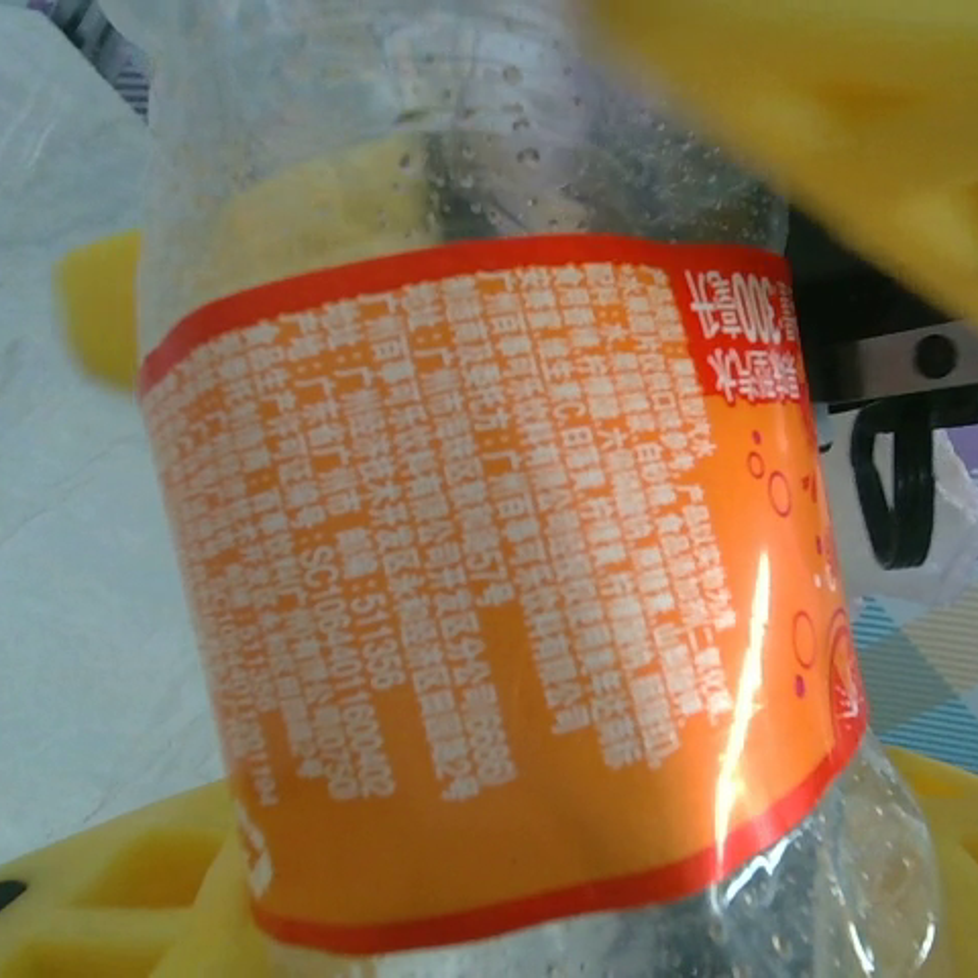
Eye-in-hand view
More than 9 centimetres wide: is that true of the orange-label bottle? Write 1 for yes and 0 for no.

0

